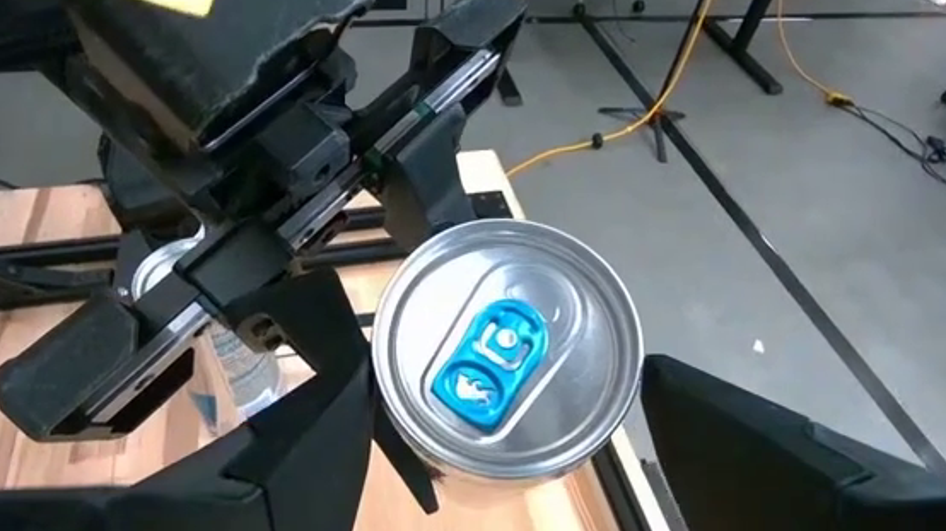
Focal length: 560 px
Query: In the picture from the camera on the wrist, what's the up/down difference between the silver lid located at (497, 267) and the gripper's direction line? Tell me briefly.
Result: A correction of 0.7 inches up.
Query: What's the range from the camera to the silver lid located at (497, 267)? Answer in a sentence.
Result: The silver lid located at (497, 267) sits about 4.4 inches away.
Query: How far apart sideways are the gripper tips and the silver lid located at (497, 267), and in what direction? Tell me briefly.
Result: Approximately 0.2 inches left.
